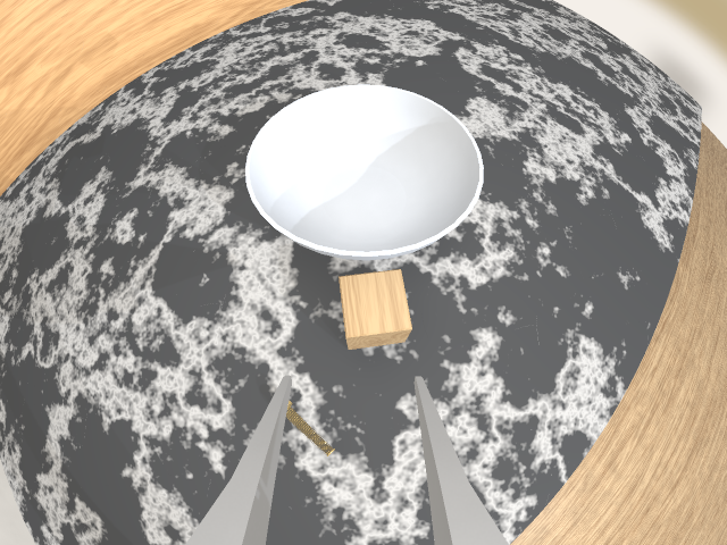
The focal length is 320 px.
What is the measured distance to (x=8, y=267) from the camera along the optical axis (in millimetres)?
244

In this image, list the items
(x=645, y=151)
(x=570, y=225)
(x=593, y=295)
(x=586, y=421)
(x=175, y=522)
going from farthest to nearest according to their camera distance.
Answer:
(x=645, y=151) → (x=570, y=225) → (x=593, y=295) → (x=586, y=421) → (x=175, y=522)

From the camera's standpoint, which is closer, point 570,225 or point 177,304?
point 177,304

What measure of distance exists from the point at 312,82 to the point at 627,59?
77.1 centimetres

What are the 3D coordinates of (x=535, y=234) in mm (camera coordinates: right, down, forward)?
(152, -34, 258)

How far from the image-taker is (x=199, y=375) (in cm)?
20.9

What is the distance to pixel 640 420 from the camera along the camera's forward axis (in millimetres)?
891

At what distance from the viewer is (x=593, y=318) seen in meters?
0.226

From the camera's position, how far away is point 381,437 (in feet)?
0.636

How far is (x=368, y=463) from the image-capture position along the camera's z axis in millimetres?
187

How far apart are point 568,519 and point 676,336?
1005 millimetres

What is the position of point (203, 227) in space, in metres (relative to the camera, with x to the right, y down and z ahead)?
(-0.140, -0.039, 0.260)

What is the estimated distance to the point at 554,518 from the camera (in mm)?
772

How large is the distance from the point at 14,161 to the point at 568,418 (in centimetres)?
81.6

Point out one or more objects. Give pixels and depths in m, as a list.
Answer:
- block [375, 309]: 0.190 m
- bowl [364, 172]: 0.278 m
- bolt [307, 429]: 0.188 m

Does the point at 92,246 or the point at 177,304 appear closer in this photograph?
the point at 177,304

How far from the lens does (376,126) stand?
27.4cm

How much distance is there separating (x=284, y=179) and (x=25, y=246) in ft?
1.243
